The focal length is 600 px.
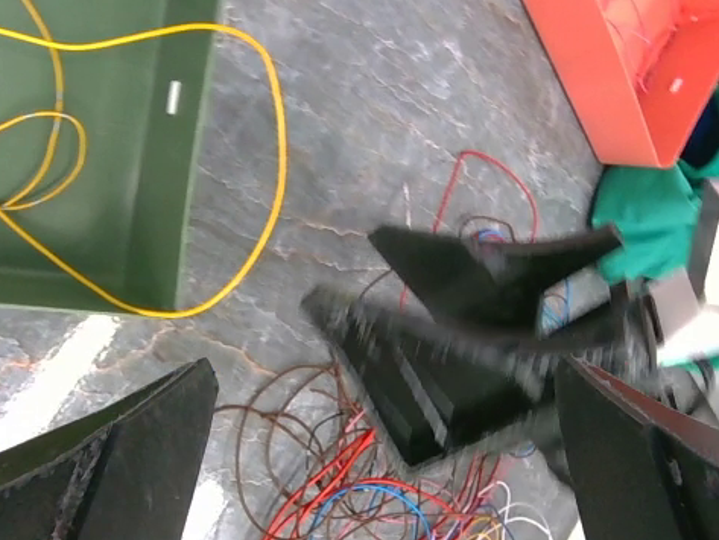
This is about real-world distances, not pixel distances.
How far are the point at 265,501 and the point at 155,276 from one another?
18.2 cm

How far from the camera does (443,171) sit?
16.31 inches

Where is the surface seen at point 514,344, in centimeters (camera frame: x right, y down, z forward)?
(5.4, 2.6, 20.4)

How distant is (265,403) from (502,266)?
0.542ft

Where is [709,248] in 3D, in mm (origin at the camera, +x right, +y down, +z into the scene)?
(129, -8, 212)

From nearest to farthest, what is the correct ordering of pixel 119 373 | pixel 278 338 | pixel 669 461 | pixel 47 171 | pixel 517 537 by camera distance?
pixel 669 461 < pixel 47 171 < pixel 119 373 < pixel 278 338 < pixel 517 537

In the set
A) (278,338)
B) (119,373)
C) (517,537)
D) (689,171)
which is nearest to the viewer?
(119,373)

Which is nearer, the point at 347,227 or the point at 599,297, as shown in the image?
the point at 347,227

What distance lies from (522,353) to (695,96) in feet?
1.360

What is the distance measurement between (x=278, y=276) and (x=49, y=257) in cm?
12.0

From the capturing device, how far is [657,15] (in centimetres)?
53.8

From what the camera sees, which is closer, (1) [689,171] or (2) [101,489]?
(2) [101,489]

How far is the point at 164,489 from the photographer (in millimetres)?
116

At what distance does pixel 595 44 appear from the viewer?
419mm

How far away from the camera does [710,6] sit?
1.745 feet

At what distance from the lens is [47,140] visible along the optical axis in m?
0.266

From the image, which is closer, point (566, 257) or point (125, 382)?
point (566, 257)

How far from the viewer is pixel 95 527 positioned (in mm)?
89

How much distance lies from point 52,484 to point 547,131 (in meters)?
0.463

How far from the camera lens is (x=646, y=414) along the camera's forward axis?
0.318 feet

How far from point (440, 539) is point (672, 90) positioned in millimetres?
439

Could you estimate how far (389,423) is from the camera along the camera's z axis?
8.94 inches

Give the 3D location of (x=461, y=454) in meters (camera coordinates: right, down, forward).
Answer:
(0.038, 0.068, 0.217)
